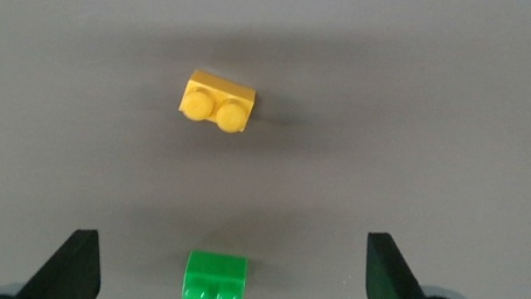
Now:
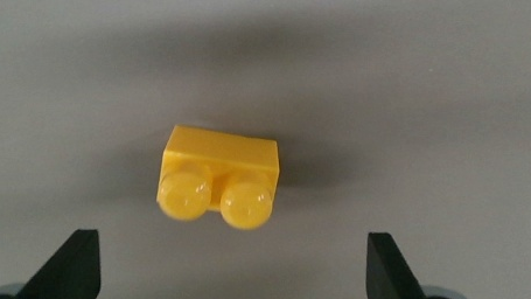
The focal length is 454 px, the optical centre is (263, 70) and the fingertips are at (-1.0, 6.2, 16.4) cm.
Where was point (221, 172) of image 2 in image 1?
[219, 99]
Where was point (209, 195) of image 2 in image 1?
[210, 110]
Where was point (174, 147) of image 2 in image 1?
[195, 79]
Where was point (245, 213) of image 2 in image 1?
[230, 120]
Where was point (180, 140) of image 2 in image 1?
[198, 77]
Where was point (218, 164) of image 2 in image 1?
[219, 93]
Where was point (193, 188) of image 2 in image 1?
[202, 102]
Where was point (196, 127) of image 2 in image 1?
[208, 73]
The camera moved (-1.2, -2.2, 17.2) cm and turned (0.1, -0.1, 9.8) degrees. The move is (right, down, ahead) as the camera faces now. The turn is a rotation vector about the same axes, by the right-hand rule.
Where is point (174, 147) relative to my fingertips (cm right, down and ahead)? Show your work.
Match in image 1: (195, 79)
Lens distortion: small
Without the rotation = (195, 79) rotated by (-0.1, 0.1, -9.8) degrees = (198, 91)
Disparity in y = 91 - 147 = -56 px
Pixels from centre = 91 - 70 = 21 px
Depth = (focal length * move down - pixels from centre * move ahead) / disparity = (454 * (-2.2) - 21 * 17.2) / (-56) = (-998.8 - 361.2) / (-56) = -1360 / (-56) = 24.3 cm
Right of the camera = (x - centre x) * depth / focal length = (174 - 263) * 24.3 / 454 = -4.8 cm
Down from the camera = (y - centre y) * depth / focal length = (147 - 70) * 24.3 / 454 = 4.1 cm
Offset = (right, down, depth) - fingertips = (-4.8, 4.1, 24.3) - (-1.0, 6.2, 16.4) = (-3.8, -2.1, 7.9) cm
Between the fingers? no
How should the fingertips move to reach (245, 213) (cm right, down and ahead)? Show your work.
Match in image 1: (230, 120)
Lens distortion: small
Without the rotation = (230, 120) rotated by (-0.1, 0.1, -9.8) degrees = (240, 126)
Disparity in y = 126 - 213 = -87 px
Pixels from centre = 126 - 70 = 56 px
Depth = (focal length * move down - pixels from centre * move ahead) / disparity = (454 * (-2.2) - 56 * 17.2) / (-87) = (-998.8 - 963.2) / (-87) = -1962 / (-87) = 22.6 cm
Right of the camera = (x - centre x) * depth / focal length = (245 - 263) * 22.6 / 454 = -0.9 cm
Down from the camera = (y - centre y) * depth / focal length = (213 - 70) * 22.6 / 454 = 7.1 cm
Offset = (right, down, depth) - fingertips = (-0.9, 7.1, 22.6) - (-1.0, 6.2, 16.4) = (0.1, 0.9, 6.2) cm
Between the fingers? no
